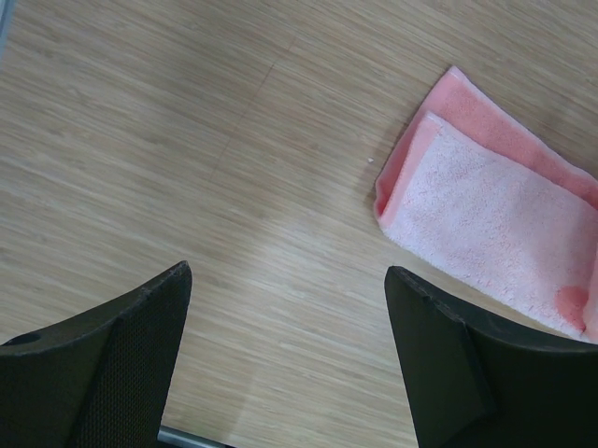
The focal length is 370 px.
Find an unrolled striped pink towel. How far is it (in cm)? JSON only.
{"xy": [476, 196], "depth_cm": 30.9}
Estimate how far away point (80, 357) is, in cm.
7.1
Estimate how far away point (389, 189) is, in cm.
30.2
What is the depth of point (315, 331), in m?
0.328
